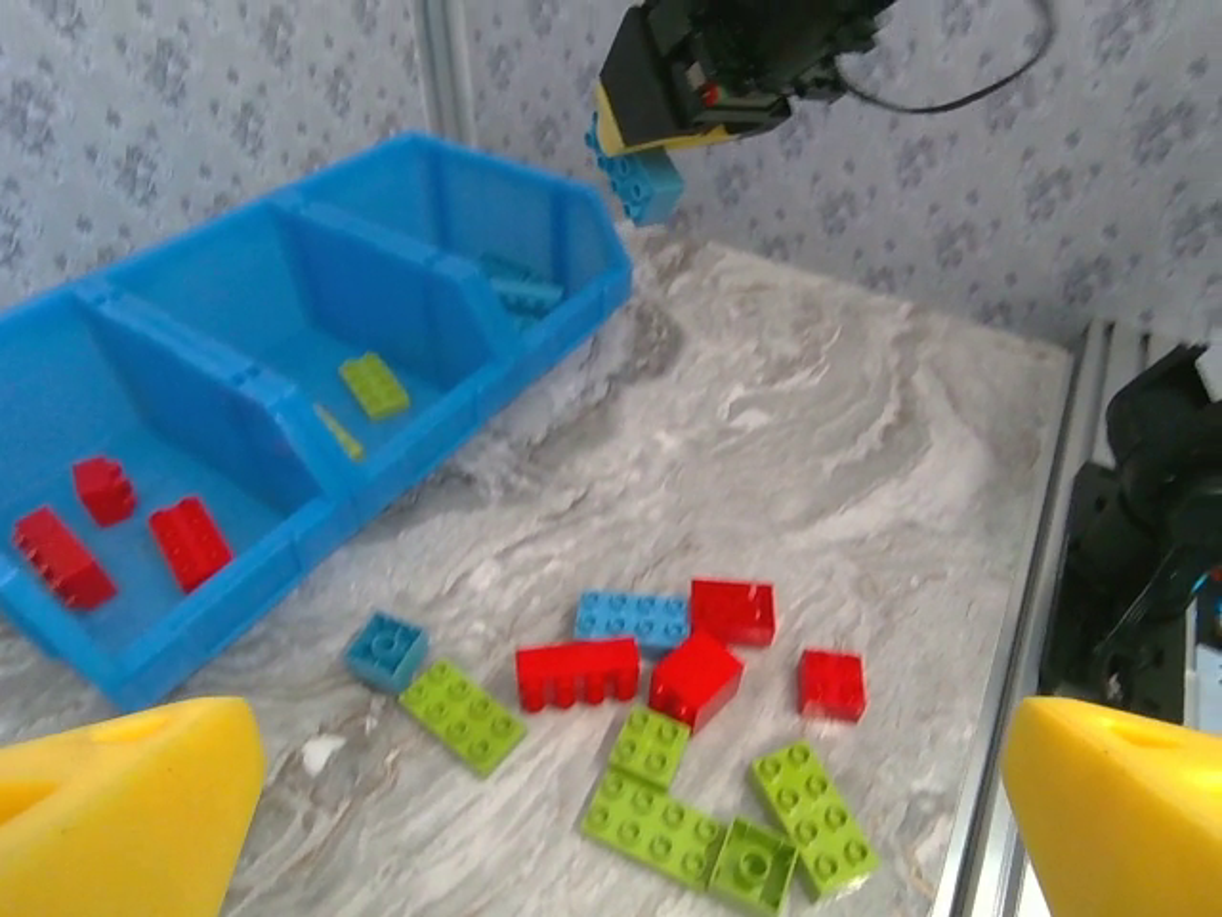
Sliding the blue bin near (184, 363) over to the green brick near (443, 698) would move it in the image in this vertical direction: down.
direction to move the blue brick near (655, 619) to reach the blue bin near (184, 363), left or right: left
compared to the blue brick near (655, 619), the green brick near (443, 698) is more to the left in this shot.
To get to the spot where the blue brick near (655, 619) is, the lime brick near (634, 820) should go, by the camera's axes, 1.3 cm to the right, 8.1 cm up and 6.7 cm forward.
